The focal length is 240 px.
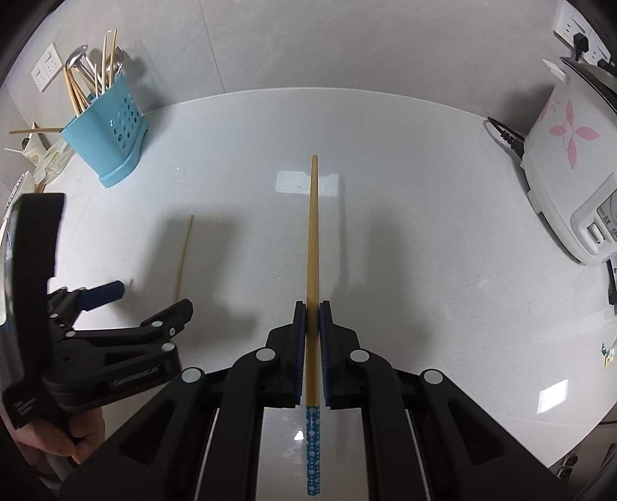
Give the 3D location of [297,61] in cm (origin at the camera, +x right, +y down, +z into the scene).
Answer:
(-2.4, -28.2, 27.0)

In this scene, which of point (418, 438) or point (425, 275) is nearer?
point (418, 438)

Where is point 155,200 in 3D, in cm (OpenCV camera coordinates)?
(-19.0, -6.1, 23.5)

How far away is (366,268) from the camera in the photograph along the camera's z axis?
192 mm

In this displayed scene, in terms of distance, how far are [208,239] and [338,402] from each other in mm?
191

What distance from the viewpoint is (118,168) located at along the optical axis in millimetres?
244

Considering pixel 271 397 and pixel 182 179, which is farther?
pixel 182 179

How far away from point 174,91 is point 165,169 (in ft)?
0.664

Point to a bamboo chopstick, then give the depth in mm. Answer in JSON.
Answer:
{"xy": [313, 231], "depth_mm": 150}

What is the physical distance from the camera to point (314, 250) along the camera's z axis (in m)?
0.143

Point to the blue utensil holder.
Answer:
(112, 131)

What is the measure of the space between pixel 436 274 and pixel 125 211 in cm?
36.0

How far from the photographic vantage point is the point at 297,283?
188 millimetres

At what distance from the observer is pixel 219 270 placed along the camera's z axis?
0.195 m

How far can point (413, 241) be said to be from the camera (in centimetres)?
20.0

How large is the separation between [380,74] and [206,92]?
11.57 inches

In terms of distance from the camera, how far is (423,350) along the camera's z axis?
0.161 meters

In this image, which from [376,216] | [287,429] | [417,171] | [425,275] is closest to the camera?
[287,429]

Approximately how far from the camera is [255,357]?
0.073m
